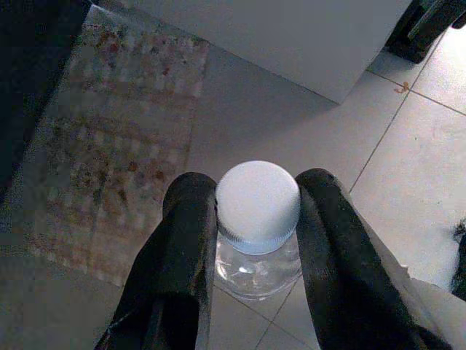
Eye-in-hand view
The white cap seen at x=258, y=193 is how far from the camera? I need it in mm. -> Approx. 90 mm.
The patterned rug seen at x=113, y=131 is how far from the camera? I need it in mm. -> Approx. 714 mm.
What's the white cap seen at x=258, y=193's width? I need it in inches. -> Approx. 1.0 in.
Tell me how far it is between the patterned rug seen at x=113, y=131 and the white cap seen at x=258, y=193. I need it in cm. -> Approx. 70.0 cm.
